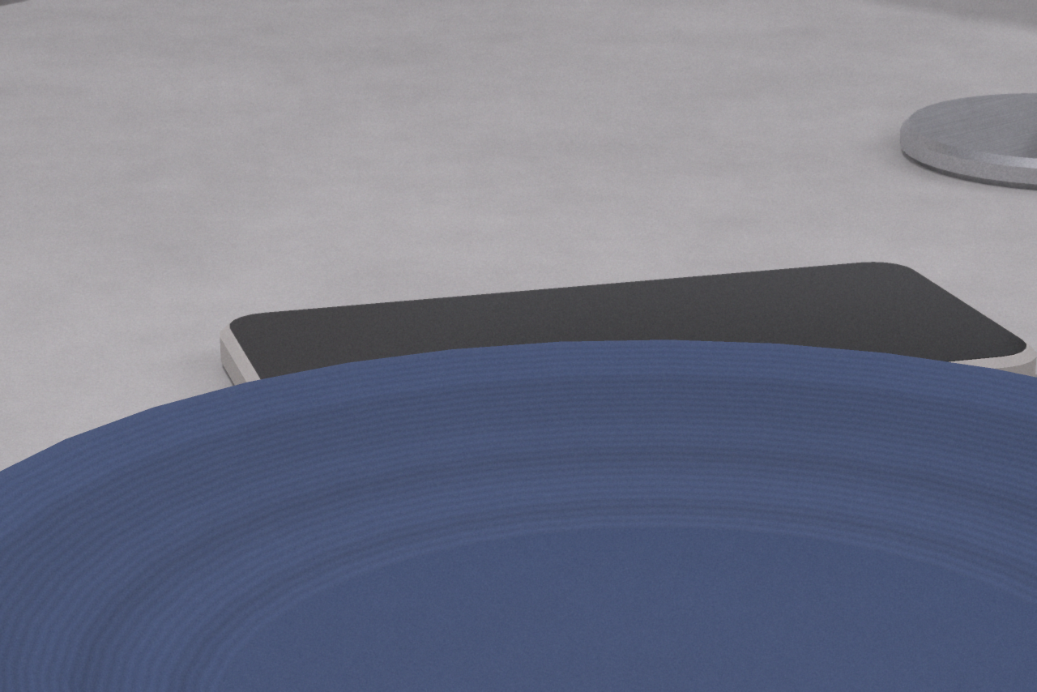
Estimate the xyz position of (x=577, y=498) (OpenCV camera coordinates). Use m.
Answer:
(0.010, 0.025, 0.433)

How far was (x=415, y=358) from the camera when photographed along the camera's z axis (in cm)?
45.8

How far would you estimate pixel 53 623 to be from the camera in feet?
1.214

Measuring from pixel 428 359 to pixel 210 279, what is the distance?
13.5 centimetres

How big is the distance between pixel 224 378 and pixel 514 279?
0.088m

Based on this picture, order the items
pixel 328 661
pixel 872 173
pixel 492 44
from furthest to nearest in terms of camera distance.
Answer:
pixel 492 44, pixel 872 173, pixel 328 661

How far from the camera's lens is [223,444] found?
0.428 m

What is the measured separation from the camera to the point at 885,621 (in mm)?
391

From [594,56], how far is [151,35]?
147mm

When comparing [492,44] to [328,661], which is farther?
[492,44]

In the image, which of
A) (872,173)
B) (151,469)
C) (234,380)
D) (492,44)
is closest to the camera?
(151,469)

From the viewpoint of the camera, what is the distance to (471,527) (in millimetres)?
424

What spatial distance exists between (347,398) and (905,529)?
0.315 feet

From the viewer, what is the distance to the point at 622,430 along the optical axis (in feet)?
1.465

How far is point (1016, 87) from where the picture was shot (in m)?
0.770

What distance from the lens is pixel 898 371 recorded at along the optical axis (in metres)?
0.453

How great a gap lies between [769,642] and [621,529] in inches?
1.93

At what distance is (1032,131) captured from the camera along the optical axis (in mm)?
679

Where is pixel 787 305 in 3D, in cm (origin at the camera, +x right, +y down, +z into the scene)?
(5.4, -0.8, 53.1)

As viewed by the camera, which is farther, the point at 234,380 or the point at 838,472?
the point at 234,380

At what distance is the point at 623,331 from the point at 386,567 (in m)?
0.117

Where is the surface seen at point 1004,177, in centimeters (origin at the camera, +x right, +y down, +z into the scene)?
(12.0, -4.2, 65.4)

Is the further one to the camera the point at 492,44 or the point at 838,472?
the point at 492,44
